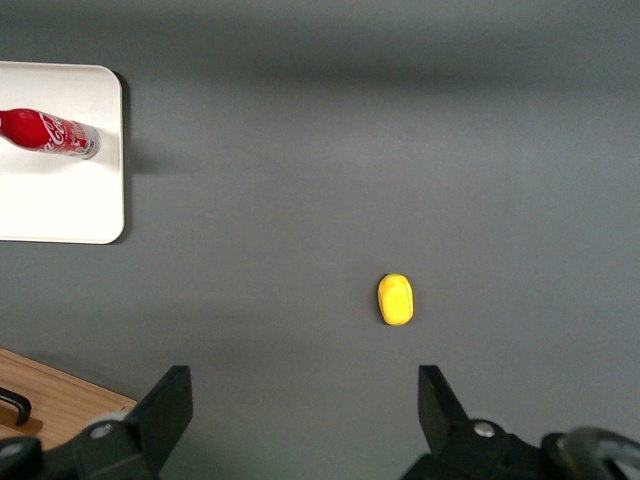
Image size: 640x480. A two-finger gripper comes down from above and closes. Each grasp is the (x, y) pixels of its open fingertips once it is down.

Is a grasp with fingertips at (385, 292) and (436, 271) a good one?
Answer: No

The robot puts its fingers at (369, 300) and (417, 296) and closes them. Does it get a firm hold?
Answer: Yes

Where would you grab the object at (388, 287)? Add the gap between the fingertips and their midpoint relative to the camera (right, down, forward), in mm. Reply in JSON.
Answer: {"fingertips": [[371, 297], [415, 296]], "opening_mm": 70, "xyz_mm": [107, 89, 604]}

